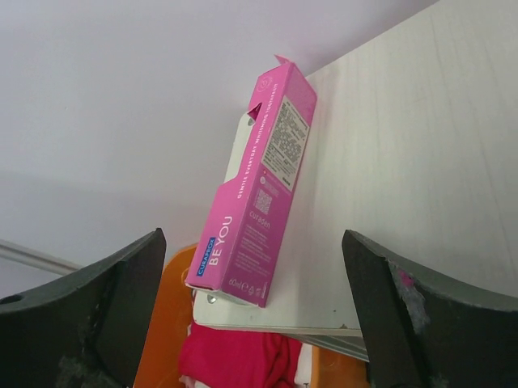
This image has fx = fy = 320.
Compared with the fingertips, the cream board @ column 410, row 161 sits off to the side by 79 mm to the right.
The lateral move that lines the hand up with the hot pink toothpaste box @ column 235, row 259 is 9 mm to the left.
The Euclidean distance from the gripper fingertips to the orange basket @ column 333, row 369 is 286 mm.
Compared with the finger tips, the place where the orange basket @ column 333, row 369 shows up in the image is lower.
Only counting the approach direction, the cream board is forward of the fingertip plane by 34 mm.
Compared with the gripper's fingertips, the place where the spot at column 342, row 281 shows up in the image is lower.
